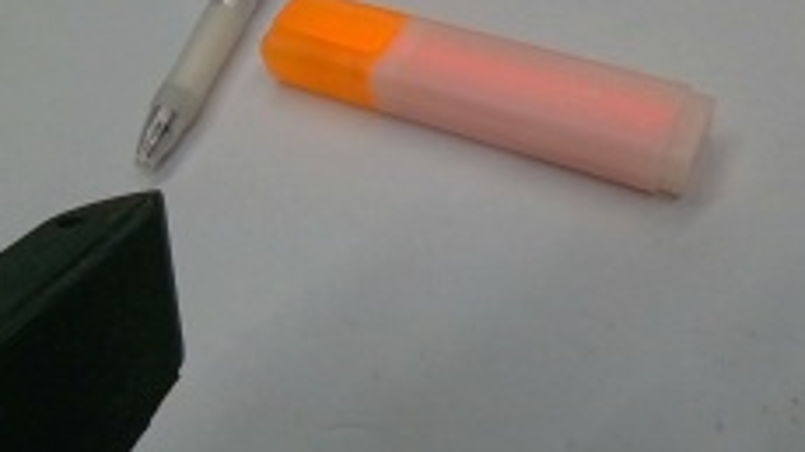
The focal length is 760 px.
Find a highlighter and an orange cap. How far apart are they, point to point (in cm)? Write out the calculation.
Highlighter: pixel (607, 120), depth ≈ 17.2 cm
Orange cap: pixel (334, 33), depth ≈ 19.4 cm
Gap across the image ≈ 7.1 cm
Depth gap = 19.4 - 17.2 = 2.2 cm
Total distance = sqrt(gap across the image^2 + depth gap^2) = sqrt(7.1^2 + 2.2^2) = 7.4 cm
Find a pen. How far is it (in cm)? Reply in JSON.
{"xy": [183, 92], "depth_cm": 20.6}
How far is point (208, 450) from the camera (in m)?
0.155
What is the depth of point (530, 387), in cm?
15.5
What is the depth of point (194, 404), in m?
0.161
